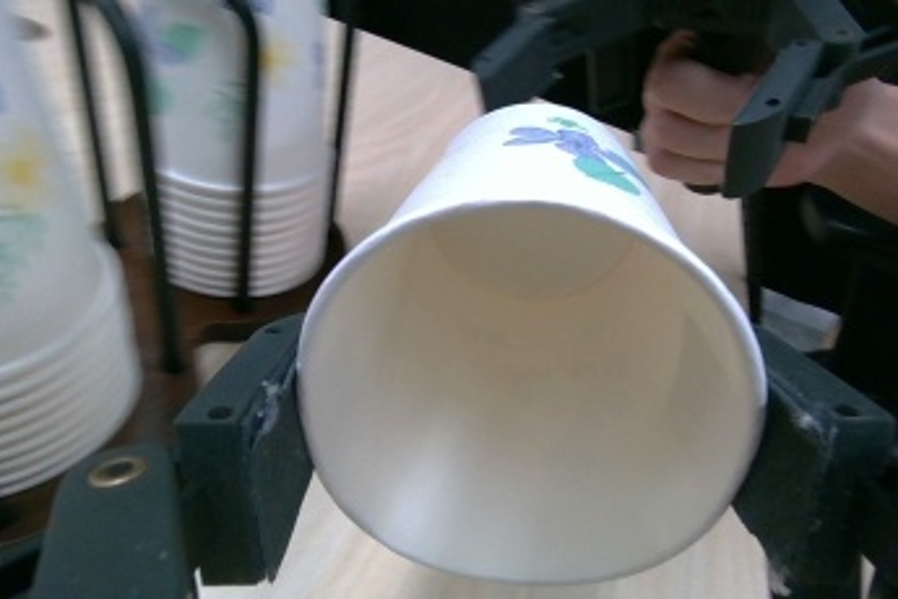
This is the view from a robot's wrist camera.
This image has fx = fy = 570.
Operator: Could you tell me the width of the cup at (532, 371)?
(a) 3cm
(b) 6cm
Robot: b
